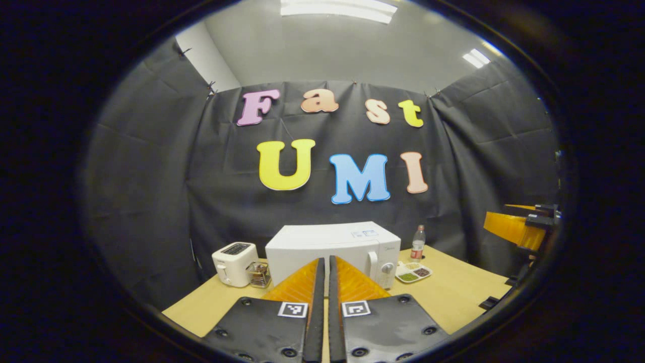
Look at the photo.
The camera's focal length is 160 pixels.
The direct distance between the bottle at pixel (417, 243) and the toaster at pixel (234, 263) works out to 82.7 centimeters.
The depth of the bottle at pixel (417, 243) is 65.0 centimeters.
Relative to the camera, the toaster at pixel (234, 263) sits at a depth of 47.6 centimeters.
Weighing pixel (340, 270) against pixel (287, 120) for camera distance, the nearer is pixel (340, 270).
